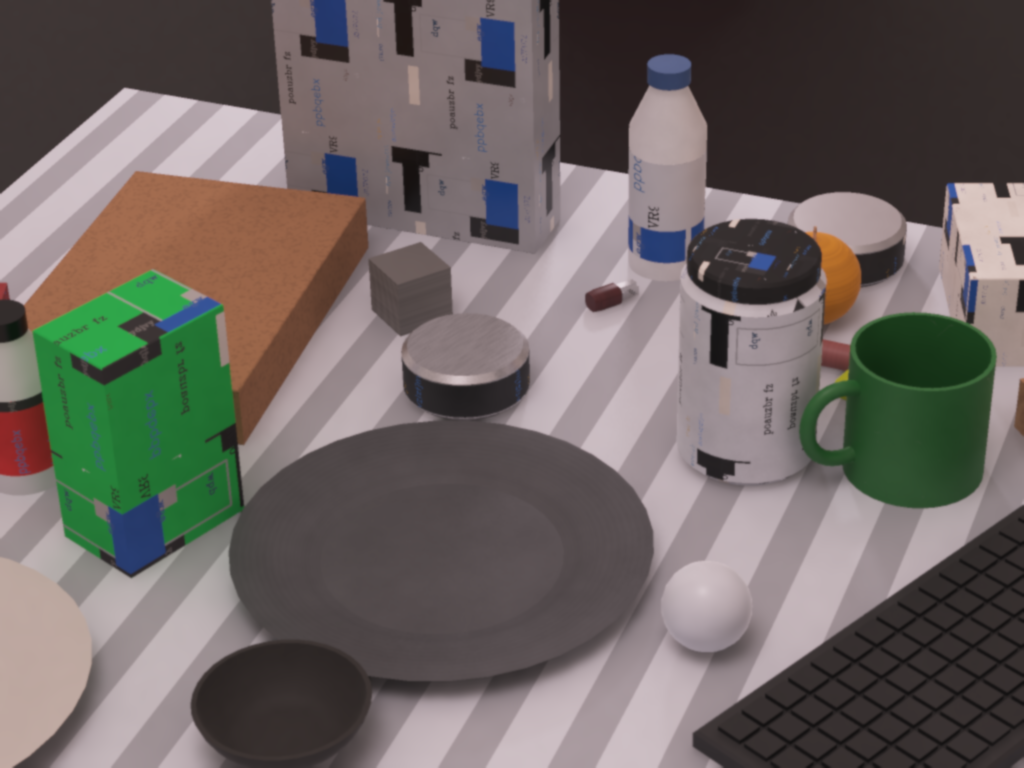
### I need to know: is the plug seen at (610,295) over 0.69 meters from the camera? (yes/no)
yes

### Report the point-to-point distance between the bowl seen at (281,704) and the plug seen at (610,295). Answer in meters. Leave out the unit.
0.46

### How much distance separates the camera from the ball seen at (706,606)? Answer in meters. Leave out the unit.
1.31

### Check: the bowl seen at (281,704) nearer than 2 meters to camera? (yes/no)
yes

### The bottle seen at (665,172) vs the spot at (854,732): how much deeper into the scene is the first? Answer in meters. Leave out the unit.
0.37

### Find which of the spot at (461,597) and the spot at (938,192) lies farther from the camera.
spot at (938,192)

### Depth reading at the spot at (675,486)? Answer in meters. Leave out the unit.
1.48

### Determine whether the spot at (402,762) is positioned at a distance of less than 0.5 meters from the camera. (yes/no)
no

